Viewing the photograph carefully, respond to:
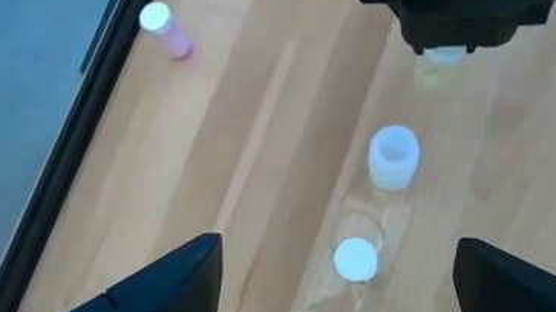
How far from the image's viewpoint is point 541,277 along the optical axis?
0.080m

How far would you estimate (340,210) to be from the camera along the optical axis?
1.226ft

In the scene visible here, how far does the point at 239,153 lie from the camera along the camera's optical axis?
44.9cm

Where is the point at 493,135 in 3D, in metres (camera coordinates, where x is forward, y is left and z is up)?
(0.368, -0.163, 0.015)

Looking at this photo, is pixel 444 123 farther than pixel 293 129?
No

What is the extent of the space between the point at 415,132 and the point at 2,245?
1362mm

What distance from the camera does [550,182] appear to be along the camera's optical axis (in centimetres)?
35.1

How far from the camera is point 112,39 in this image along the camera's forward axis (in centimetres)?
48.8

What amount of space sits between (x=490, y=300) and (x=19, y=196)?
1545 mm

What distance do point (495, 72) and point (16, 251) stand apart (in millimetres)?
434

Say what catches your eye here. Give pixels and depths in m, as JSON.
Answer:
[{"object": "white bottle", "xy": [392, 156], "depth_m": 0.316}, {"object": "white-capped bottle", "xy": [356, 262], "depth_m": 0.302}, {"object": "pink bottle", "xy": [166, 31], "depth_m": 0.439}]

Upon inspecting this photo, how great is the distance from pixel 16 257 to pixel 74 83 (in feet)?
3.765

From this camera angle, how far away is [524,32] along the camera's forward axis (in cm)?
38.4

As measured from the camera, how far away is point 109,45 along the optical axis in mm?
487

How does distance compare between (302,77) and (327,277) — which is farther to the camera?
(302,77)

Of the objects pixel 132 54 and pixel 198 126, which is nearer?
pixel 198 126

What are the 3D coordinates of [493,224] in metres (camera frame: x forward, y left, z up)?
(0.351, -0.156, -0.049)

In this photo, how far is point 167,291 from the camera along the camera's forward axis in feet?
0.249
